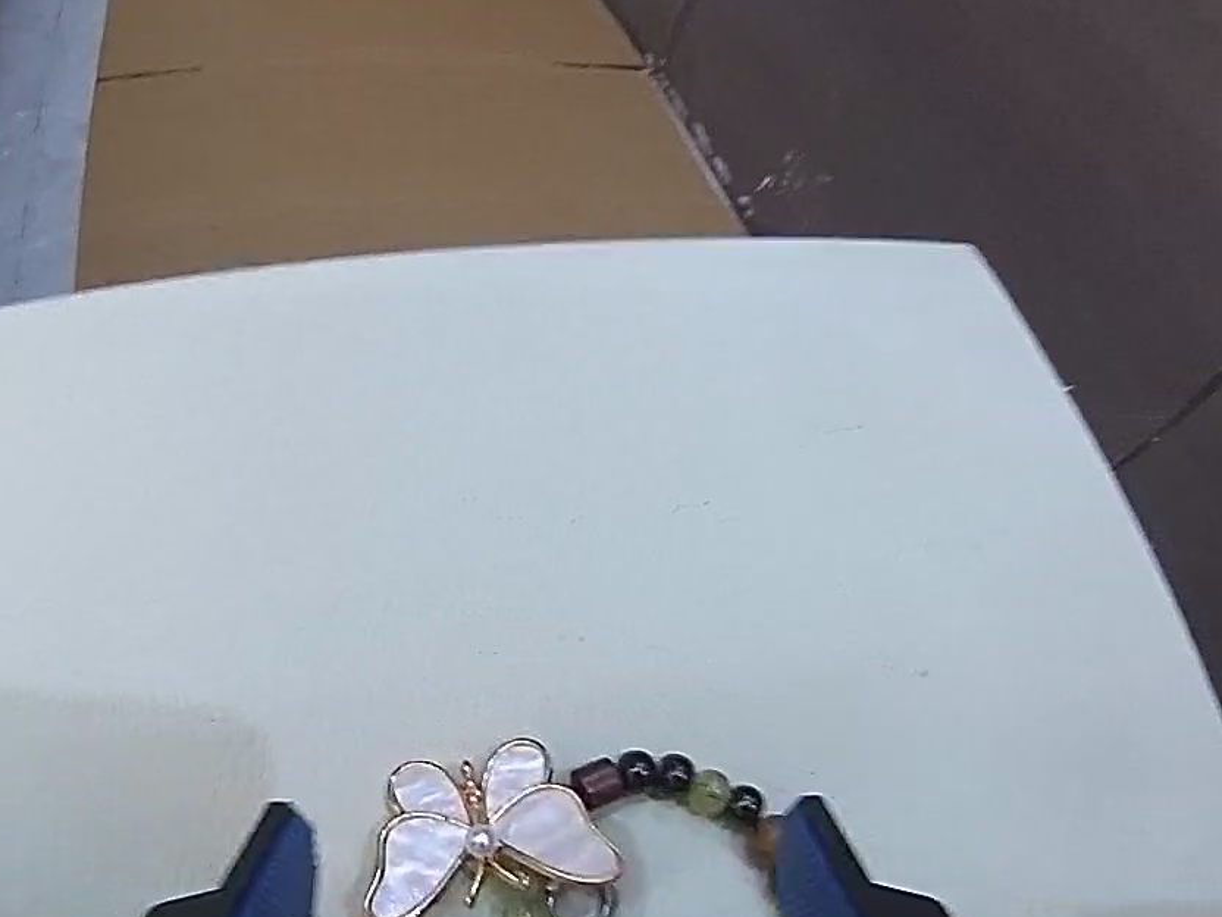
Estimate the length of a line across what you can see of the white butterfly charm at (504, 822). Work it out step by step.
Physical span ≈ 3.5 cm
Endpoints: (378, 848), (585, 807)
Apparent span = sqrt((585 - 378)^2 + (848 - 807)^2) = 211 px
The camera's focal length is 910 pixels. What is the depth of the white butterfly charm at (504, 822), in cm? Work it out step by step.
Depth = focal length * physical span / apparent span = 910 * 3.5 / 211 = 15.1 cm
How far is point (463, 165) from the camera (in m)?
0.874
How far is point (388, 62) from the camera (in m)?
0.932
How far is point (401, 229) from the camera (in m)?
0.814
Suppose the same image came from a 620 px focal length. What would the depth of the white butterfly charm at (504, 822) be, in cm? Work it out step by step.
Depth = focal length * physical span / apparent span = 620 * 3.5 / 211 = 10.3 cm
